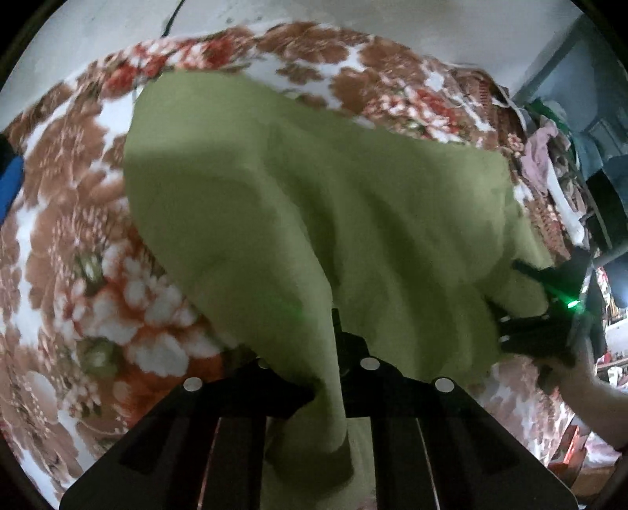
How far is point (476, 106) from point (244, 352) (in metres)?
0.930

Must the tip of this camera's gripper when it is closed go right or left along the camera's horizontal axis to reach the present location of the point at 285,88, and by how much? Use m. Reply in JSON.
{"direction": "left", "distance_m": 0.056}

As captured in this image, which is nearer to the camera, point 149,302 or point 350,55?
point 149,302

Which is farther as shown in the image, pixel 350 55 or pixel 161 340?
pixel 350 55

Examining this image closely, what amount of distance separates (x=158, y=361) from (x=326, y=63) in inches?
22.46

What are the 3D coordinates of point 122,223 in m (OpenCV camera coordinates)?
(-0.216, -0.040, 0.200)

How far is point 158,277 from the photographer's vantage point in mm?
194

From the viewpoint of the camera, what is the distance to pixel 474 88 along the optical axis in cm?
55.6

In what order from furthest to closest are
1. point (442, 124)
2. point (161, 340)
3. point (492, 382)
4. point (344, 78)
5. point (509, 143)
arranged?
point (509, 143), point (442, 124), point (344, 78), point (492, 382), point (161, 340)

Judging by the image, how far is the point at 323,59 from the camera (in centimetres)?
38.1

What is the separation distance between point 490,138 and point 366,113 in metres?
0.502

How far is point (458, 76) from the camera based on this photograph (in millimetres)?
531

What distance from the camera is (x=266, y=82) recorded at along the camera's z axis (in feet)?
1.083

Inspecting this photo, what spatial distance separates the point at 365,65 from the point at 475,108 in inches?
17.73

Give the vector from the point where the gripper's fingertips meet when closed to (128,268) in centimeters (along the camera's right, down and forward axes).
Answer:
(-19.0, -2.6, 5.7)

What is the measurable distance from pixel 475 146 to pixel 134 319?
790 millimetres

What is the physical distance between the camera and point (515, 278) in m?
0.266

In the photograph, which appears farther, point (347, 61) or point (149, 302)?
point (347, 61)

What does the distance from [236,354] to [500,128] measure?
1.017 m

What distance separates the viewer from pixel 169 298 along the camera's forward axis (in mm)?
191

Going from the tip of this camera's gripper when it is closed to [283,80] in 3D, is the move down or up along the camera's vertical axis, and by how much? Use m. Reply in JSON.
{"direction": "up", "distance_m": 0.355}

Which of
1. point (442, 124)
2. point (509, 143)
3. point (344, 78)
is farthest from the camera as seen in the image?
point (509, 143)

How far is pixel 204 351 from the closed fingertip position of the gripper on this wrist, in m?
0.122

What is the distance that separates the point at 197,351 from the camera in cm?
18.2

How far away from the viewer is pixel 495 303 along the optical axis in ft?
0.780

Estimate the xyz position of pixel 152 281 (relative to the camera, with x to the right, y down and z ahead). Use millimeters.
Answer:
(-159, 21, 191)

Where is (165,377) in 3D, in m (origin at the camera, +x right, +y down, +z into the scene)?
(-0.136, 0.106, 0.165)
